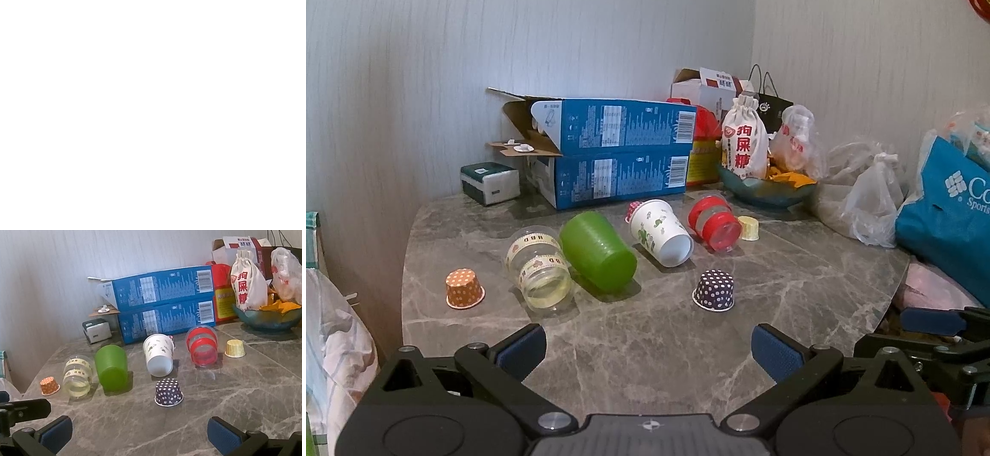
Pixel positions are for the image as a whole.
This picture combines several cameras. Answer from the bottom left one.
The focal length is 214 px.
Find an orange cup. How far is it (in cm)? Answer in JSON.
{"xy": [50, 385], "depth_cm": 44.7}
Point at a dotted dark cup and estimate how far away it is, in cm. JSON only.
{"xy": [169, 393], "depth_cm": 32.7}
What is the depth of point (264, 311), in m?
0.452
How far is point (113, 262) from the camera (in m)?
0.762
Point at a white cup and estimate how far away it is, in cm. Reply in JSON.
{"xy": [160, 354], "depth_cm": 39.8}
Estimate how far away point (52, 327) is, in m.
0.828
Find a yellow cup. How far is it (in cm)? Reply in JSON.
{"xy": [235, 348], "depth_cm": 42.3}
